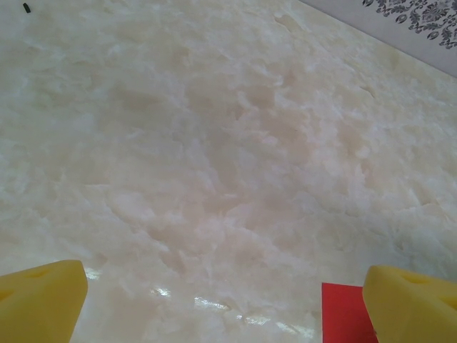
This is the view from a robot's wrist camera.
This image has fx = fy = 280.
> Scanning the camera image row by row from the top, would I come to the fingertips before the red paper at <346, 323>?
Yes.
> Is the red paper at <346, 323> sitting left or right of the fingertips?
right
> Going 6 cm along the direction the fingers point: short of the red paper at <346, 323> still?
Yes.
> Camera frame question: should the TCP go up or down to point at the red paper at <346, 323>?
down
